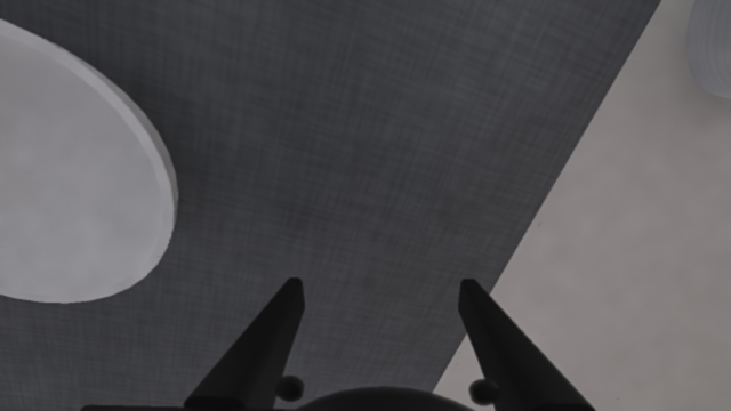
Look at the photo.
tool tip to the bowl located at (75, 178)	11.7 centimetres
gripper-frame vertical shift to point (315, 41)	8.7 centimetres up
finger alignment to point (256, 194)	5.0 centimetres to the left; 3.4 centimetres up
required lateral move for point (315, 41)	left
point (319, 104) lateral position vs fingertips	2.3 centimetres to the left
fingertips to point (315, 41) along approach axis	1.7 centimetres
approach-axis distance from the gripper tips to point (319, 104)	1.8 centimetres
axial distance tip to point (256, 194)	1.6 centimetres
